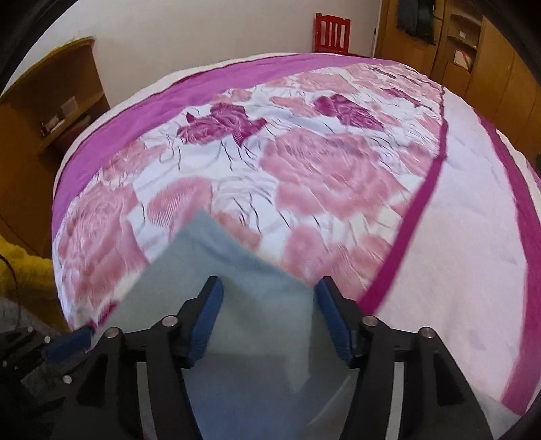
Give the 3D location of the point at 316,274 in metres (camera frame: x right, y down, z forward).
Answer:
(0.025, 0.026, 0.112)

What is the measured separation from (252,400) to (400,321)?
0.093m

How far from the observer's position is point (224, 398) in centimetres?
7.6

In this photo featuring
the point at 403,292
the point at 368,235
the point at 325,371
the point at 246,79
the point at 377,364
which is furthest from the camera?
the point at 246,79

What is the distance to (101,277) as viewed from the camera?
0.106m

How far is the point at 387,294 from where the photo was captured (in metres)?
0.105

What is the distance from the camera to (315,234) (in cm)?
12.5

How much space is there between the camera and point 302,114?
8.07 inches

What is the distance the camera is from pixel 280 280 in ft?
0.355

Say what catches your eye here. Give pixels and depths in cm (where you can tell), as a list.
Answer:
- pale blue-grey pants (236, 270): 11.2 cm
- wooden wardrobe (473, 43)
- red chair (333, 32)

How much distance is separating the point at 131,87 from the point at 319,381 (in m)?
1.428

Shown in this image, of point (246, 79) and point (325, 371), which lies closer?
point (325, 371)

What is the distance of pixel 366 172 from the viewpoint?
160mm

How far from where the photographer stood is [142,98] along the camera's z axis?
0.253 m

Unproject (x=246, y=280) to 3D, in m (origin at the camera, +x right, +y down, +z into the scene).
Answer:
(-0.013, 0.028, 0.109)

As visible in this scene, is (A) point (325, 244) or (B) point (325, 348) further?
(A) point (325, 244)

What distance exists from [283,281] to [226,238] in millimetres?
41
